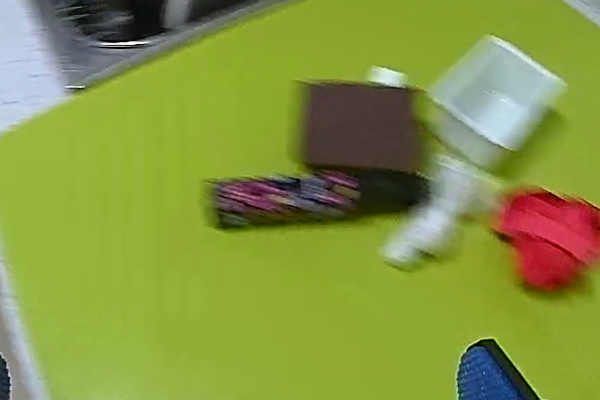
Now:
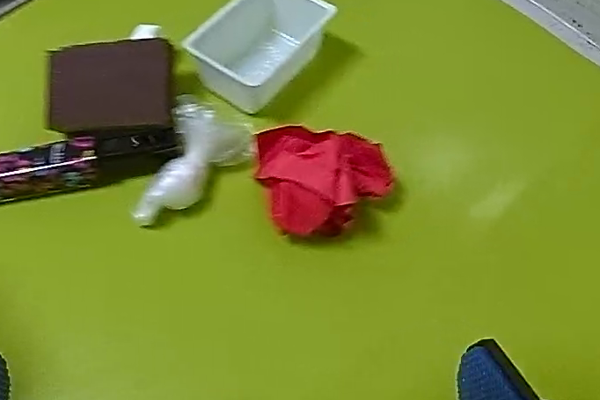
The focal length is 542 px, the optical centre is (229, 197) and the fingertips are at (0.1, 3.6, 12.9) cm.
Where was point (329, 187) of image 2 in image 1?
[578, 251]
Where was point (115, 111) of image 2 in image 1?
[370, 152]
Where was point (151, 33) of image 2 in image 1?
[398, 80]
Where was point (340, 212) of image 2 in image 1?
[579, 274]
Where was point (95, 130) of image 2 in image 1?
[349, 168]
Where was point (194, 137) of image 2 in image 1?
[449, 187]
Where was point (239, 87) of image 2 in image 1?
[484, 144]
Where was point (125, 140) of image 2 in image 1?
[376, 181]
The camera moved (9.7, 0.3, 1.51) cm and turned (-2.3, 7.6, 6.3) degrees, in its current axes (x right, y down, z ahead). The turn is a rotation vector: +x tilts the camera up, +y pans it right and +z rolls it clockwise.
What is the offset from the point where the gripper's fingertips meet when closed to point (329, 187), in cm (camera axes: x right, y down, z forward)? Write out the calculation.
Match in image 1: (578, 251)
Lens distortion: too large to triangulate
Depth: about 23.0 cm
Right of the camera = (x - centre x) * depth / focal length = (329 - 229) * 23.0 / 542 = 4.2 cm
Down from the camera = (y - centre y) * depth / focal length = (187 - 197) * 23.0 / 542 = -0.4 cm
Offset = (right, down, depth) - fingertips = (4.2, -0.4, 23.0) - (0.1, 3.6, 12.9) = (4.1, -4.0, 10.1) cm
If I closed now, would that point be between the fingertips? no
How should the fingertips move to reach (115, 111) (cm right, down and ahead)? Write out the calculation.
Match in image 1: (370, 152)
Lens distortion: small
Without the rotation = (370, 152) rotated by (2.3, -7.6, -6.3) degrees = (289, 120)
Shift in x = 289 - 115 = 174 px
Pixels from centre = 289 - 229 = 60 px
Depth = (focal length * move right - pixels from centre * move ahead) / shift = (542 * 9.7 - 60 * 1.51) / 174 = (5257.4 - 90.6) / 174 = 5166.8 / 174 = 29.7 cm
Right of the camera: about -6.4 cm
Down from the camera: about -4.8 cm
Offset = (right, down, depth) - fingertips = (-6.4, -4.8, 29.7) - (0.1, 3.6, 12.9) = (-6.5, -8.4, 16.8) cm
If I closed now, would that point be between the fingertips? no
